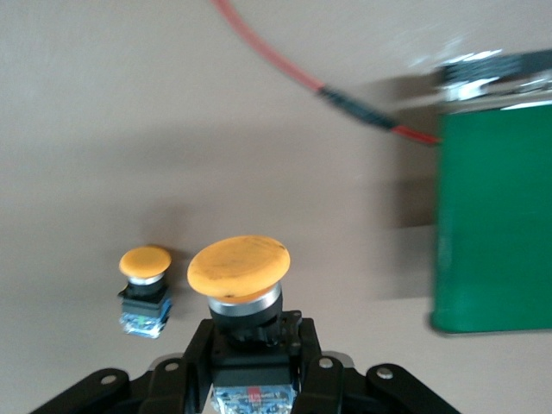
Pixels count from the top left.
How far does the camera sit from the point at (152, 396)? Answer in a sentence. Along the camera's viewing axis, the point at (152, 396) is 0.094 m out.
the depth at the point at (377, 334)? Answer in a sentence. The depth of the point at (377, 334) is 0.320 m.
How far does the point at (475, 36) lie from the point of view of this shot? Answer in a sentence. The distance from the camera to the point at (475, 36) is 0.221 m.
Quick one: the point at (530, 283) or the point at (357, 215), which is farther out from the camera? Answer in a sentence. Between the point at (357, 215) and the point at (530, 283), the one lying at greater depth is the point at (357, 215).
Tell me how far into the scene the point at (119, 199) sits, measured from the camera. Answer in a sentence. The point at (119, 199) appears at a camera distance of 0.279 m.
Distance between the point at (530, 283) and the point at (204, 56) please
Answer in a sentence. The direct distance between the point at (530, 283) and the point at (204, 56) works out to 0.264 m.
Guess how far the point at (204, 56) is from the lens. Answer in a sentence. The z-distance from the camera to the point at (204, 56) is 0.234 m.
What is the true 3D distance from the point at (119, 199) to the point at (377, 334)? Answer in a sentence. The distance of the point at (119, 199) from the point at (377, 334) is about 0.265 m.
